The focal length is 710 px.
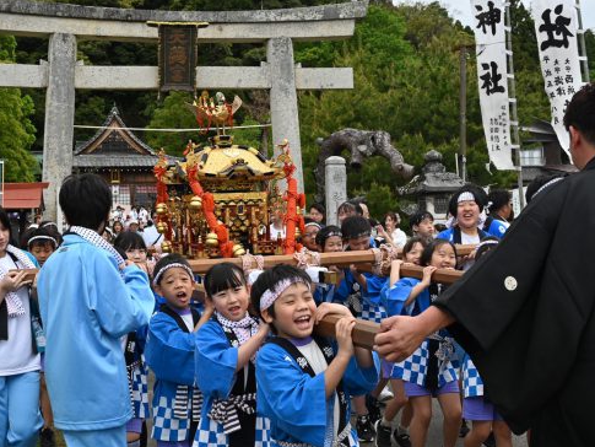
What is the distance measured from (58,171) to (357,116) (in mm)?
9577

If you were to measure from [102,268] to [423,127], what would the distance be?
63.8 feet

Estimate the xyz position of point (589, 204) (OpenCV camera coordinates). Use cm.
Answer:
(91, -6, 218)

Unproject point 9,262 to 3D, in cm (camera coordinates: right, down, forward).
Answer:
(-184, 25, 454)

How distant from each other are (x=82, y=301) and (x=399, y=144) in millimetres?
17851

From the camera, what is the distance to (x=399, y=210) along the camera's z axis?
19262 mm

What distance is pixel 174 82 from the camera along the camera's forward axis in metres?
18.0

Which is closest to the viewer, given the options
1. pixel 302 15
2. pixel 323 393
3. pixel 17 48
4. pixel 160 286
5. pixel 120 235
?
pixel 323 393

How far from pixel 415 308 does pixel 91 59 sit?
41.0 m

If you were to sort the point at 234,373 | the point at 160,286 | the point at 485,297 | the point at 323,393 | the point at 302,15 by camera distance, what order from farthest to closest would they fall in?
1. the point at 302,15
2. the point at 160,286
3. the point at 234,373
4. the point at 323,393
5. the point at 485,297

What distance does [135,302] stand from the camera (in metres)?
3.40

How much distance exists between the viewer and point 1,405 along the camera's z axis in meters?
4.10

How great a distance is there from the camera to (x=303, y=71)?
1853 centimetres

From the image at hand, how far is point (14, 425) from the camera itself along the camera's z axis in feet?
13.2

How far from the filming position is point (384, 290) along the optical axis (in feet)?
17.5

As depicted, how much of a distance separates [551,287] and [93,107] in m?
41.5

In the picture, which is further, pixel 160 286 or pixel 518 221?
pixel 160 286

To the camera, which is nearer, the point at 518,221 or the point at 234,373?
the point at 518,221

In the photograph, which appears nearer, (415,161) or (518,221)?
(518,221)

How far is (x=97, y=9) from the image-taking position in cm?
1736

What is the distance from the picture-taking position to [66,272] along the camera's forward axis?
3.26 m

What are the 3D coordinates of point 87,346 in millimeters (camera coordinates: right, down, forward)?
(-958, 563, 3235)

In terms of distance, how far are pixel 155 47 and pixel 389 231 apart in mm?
36742
